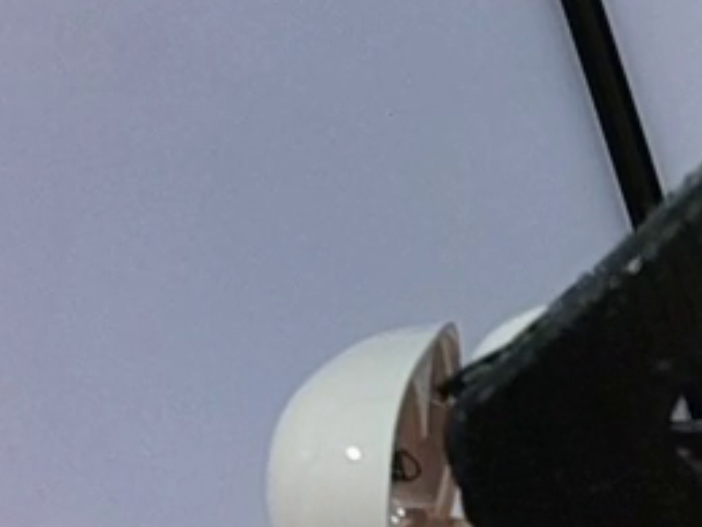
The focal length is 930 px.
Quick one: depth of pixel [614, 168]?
Depth: 36.4 in.
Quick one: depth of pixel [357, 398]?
Depth: 3.7 in.
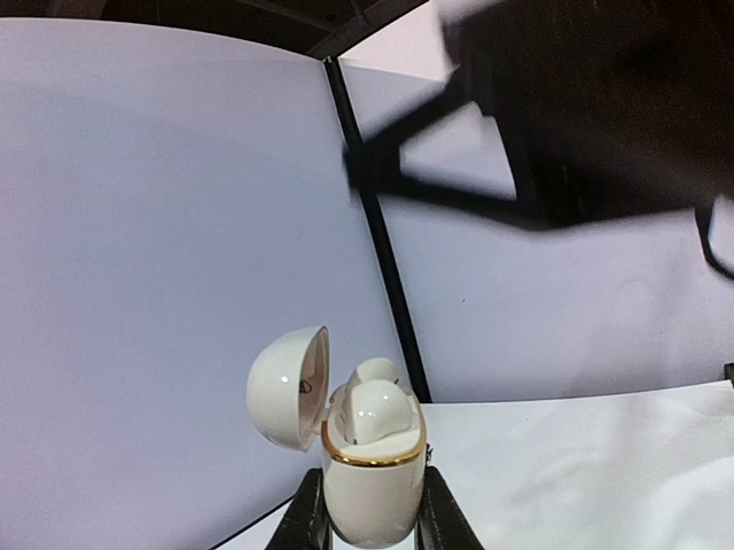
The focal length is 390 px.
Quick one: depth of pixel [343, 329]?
Depth: 33.2 in.
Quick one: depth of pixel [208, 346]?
Depth: 23.9 in.
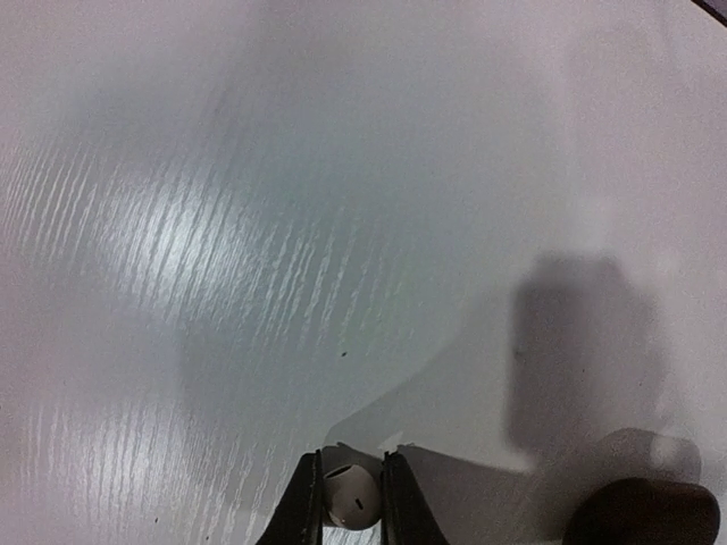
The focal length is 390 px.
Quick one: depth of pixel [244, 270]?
Depth: 3.8 in.
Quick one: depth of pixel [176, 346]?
Depth: 3.8 in.
